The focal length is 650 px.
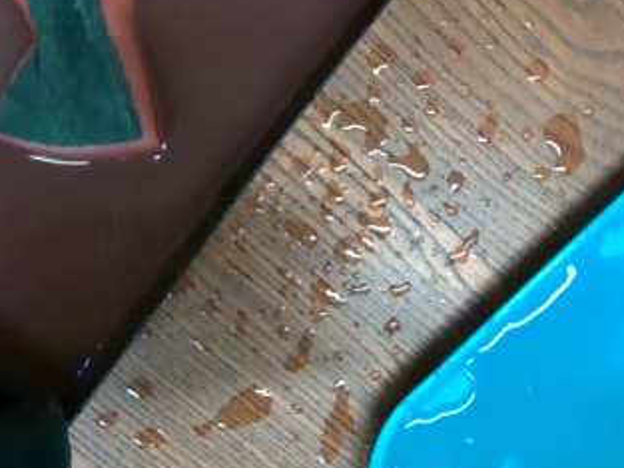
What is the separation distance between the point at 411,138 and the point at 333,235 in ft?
0.169

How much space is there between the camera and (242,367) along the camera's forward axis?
0.264m

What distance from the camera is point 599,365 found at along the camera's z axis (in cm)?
27.5

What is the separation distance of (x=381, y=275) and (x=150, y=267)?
91 millimetres

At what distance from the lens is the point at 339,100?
0.855ft

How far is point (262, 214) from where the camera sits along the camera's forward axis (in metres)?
0.261

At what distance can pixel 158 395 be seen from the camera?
0.262 metres

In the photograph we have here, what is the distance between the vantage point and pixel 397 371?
270 millimetres

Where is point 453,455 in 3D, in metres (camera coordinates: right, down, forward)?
(0.060, 0.093, 0.271)

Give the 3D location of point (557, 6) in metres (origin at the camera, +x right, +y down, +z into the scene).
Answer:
(0.106, -0.099, 0.267)

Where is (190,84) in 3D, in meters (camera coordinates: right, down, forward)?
(-0.046, -0.057, 0.252)

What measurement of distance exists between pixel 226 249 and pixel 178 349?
4.3 cm

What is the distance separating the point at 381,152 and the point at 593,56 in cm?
10.4

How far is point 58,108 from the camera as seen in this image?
0.734 ft

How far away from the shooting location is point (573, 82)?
0.269 metres

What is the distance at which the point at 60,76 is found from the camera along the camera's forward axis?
8.78 inches

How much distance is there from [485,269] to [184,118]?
0.137m
